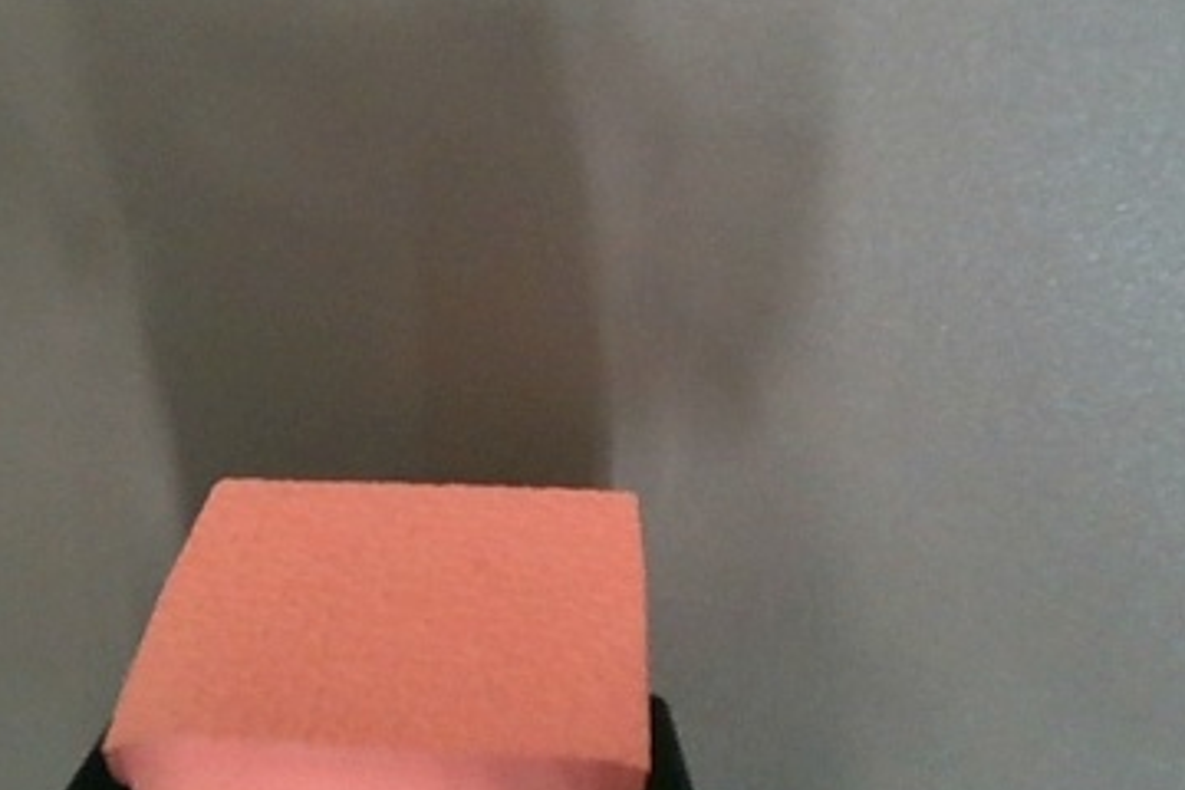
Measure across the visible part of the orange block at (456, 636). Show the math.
Physical span ≈ 5.8 cm
Edge pixels: (156, 613), (648, 652)
Apparent span = sqrt((648 - 156)^2 + (652 - 613)^2) = 494 px
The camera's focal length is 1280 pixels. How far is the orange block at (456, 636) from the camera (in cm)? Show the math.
Distance from the camera = focal length * physical span / apparent span = 1280 * 5.8 / 494 = 15.0 cm
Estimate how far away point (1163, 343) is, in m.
0.17
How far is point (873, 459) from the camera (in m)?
0.18
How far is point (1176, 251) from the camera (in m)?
0.17
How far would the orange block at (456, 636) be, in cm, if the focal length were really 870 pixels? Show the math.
Distance from the camera = focal length * physical span / apparent span = 870 * 5.8 / 494 = 10.2 cm
